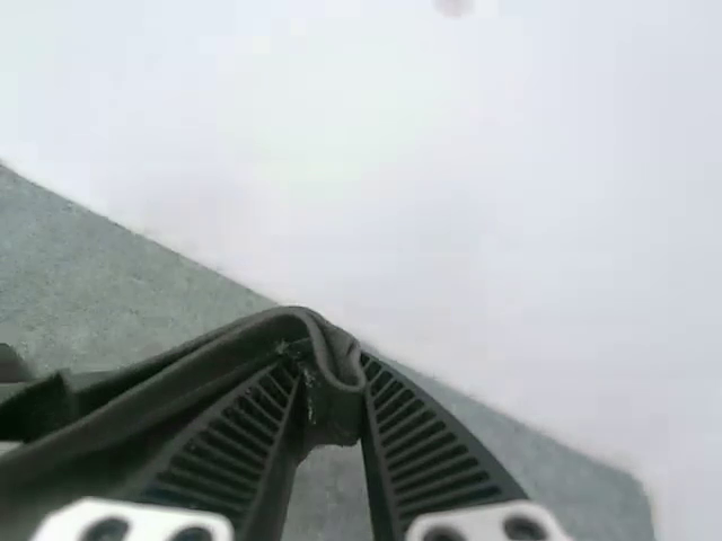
**Question:** What is the distance between the camera and point (x=686, y=145)? A rough figure will do.
**Answer:** about 38 centimetres

**Question:** Is point (x=598, y=440) further away from the camera than point (x=355, y=204)? Yes or no?
**Answer:** yes

**Question:** Tell me the distance from the viewpoint to point (x=5, y=42). A rough figure will do.
**Answer:** about 43 centimetres

**Question:** Now determine: point (x=210, y=221) or point (x=517, y=79), which is farther from the camera?
**Answer:** point (x=210, y=221)

**Question:** Could you check if point (x=2, y=157) is closer to the camera than 32 centimetres? Yes or no?
**Answer:** no

**Question:** For the log: distance between point (x=5, y=42) and point (x=2, y=157)? A rough figure will do.
**Answer:** about 12 centimetres

**Question:** Please determine how far apart point (x=355, y=204) and point (x=598, y=440) are. A rough figure will do.
**Answer:** about 39 centimetres

